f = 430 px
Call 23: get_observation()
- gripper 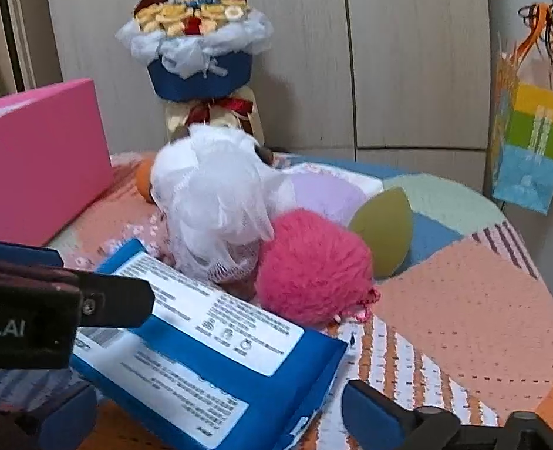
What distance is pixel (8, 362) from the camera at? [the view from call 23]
0.079 m from the camera.
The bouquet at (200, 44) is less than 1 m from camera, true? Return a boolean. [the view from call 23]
true
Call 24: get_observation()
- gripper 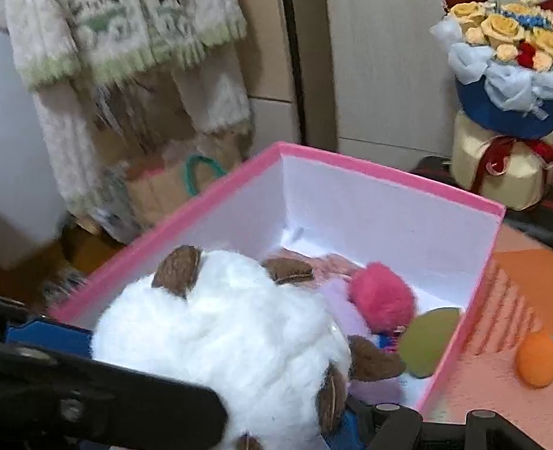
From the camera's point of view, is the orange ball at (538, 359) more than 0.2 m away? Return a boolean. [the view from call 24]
true
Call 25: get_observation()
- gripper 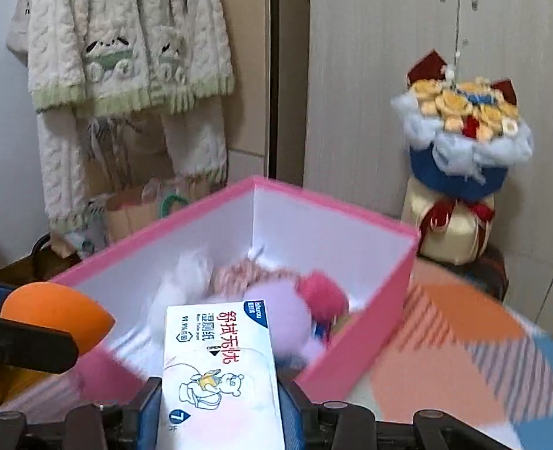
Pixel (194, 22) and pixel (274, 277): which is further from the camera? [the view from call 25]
I'd go with pixel (194, 22).
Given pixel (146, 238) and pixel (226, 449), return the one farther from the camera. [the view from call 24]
Pixel (146, 238), by depth.
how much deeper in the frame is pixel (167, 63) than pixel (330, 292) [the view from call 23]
Roughly 0.502 m farther from the camera.
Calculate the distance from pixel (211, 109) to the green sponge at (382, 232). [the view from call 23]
About 0.632 m apart.
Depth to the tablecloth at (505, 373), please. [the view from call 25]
It's 0.397 m away.
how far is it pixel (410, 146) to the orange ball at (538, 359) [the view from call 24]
Approximately 0.744 m.
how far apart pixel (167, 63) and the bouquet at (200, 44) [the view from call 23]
Roughly 0.066 m in a straight line.
